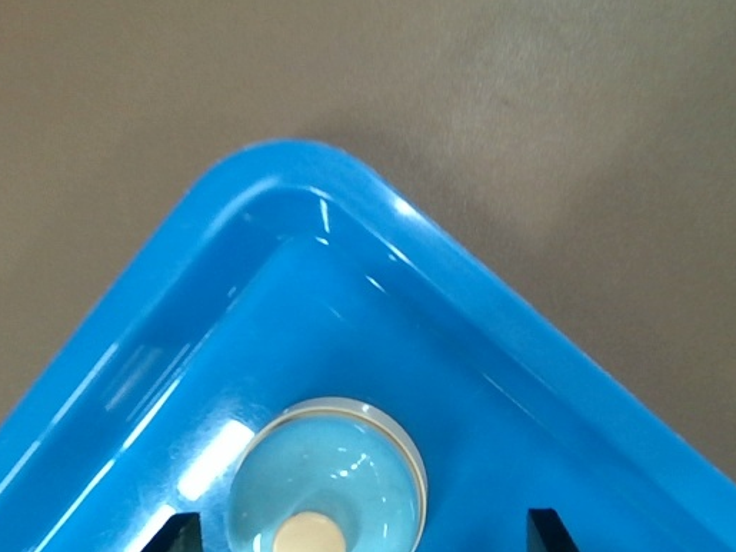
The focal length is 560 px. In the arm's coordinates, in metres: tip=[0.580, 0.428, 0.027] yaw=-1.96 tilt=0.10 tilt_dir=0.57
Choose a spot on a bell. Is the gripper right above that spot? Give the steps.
Bell: at (329, 511)
Going straight down, the gripper lands at: (363, 521)
Error right in the image ~ -0.008 m
Error up in the image ~ 0.006 m
Image right, in the arm's axes = (cos(yaw), sin(yaw)) = (cos(-1.96), sin(-1.96)) = (-0.379, -0.925)
Image up, in the arm's axes = (-sin(yaw), cos(yaw)) = (0.925, -0.379)
Move = error right * image right + error up * image up = -0.008 * (-0.379, -0.925) + 0.006 * (0.925, -0.379) = (0.009, 0.005) m
New position = tip + move = (0.580, 0.428) + (0.009, 0.005) = (0.589, 0.433) m
Length of the move = sqrt(0.009**2 + 0.005**2) = 0.010 m
Lined up (within 0.02 m)? 0.010 < 0.02, so yes
